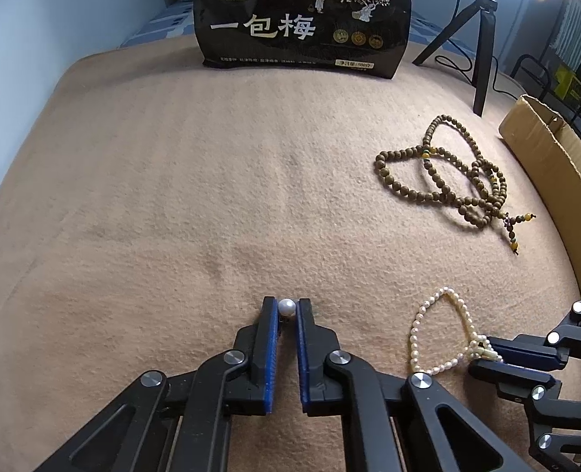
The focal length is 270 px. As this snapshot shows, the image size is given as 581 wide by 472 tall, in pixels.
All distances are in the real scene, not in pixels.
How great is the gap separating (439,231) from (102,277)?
212 mm

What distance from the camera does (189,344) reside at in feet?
0.374

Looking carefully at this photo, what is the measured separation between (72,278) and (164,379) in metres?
0.113

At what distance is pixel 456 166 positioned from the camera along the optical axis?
0.190 meters

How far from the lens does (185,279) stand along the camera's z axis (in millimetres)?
130

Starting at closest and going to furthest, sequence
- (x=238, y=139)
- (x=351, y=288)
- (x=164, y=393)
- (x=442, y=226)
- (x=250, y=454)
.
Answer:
(x=164, y=393)
(x=250, y=454)
(x=351, y=288)
(x=442, y=226)
(x=238, y=139)

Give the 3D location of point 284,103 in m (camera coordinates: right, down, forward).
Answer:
(-0.005, -0.116, 0.213)

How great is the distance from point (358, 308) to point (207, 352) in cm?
7.8

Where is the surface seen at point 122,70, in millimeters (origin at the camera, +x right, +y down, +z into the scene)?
(-228, -229, 255)

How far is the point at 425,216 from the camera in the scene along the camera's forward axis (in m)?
0.161

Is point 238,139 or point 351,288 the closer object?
point 351,288

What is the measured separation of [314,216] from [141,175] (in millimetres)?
124

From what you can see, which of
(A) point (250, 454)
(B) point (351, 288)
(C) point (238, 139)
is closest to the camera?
(A) point (250, 454)

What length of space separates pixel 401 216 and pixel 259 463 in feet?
0.533

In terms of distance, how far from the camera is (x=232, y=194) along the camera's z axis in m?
0.159

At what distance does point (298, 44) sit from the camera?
0.768 feet

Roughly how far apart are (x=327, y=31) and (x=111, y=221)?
27.7 centimetres

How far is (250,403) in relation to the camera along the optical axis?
2.54 inches

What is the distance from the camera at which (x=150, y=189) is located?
157 mm

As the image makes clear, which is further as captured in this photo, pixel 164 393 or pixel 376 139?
pixel 376 139

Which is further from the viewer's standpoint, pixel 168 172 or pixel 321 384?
pixel 168 172

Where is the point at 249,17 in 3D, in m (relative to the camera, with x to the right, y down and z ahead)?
(-0.041, -0.231, 0.206)

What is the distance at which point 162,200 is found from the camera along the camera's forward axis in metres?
0.154
